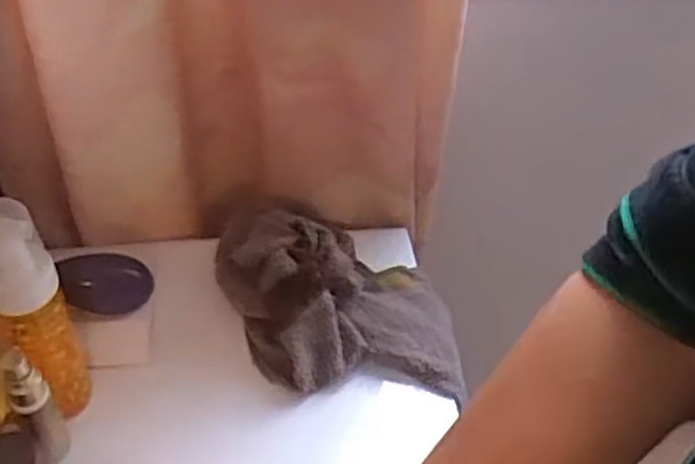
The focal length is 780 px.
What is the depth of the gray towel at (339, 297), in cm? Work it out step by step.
Edges: (232, 307), (446, 307)
Physical size ≈ 17.1 cm
Size in the image = 446 − 232 = 214 px
Depth = focal length × physical size ÷ size in the image = 780 × 17.1 ÷ 214 = 62.3 cm
